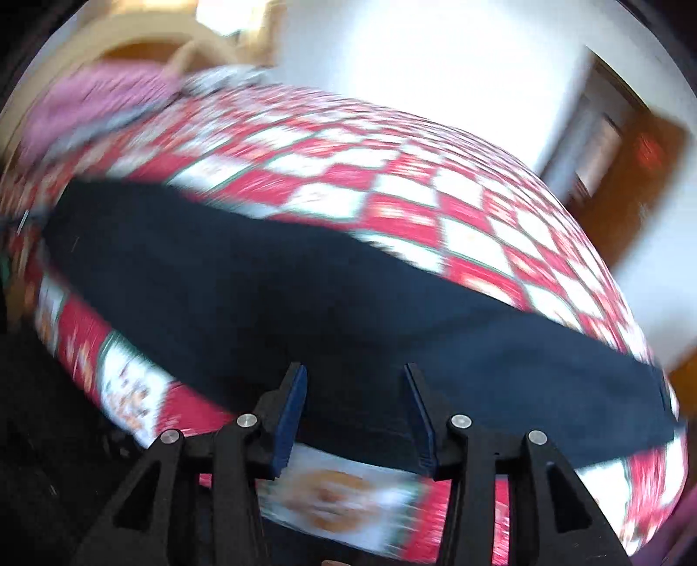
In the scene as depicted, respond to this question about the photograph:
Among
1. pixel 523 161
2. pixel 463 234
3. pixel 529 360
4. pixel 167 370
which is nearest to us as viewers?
pixel 167 370

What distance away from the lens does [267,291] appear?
18.3 centimetres

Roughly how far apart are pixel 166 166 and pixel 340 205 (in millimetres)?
271

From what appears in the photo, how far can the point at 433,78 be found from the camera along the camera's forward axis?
5.018 ft

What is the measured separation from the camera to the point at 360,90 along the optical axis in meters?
1.75

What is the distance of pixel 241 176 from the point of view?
0.30m

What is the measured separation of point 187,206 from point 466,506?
0.980 ft

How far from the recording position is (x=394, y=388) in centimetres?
15.0

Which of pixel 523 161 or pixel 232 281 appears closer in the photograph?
pixel 232 281

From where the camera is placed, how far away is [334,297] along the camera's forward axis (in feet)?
0.62

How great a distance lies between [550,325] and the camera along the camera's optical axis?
0.20 meters

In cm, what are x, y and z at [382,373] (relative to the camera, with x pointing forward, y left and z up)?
(15.6, -1.9, -4.4)

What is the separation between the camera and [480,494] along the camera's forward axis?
4.6 cm

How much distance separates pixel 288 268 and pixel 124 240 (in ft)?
0.58

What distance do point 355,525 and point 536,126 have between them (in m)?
2.67

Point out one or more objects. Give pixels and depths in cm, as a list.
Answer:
- red checked bedspread (436, 192): 38.3 cm
- dark pants (331, 305): 18.4 cm

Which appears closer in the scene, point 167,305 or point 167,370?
point 167,370

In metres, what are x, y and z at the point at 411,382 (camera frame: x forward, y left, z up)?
(0.098, -0.023, -0.032)
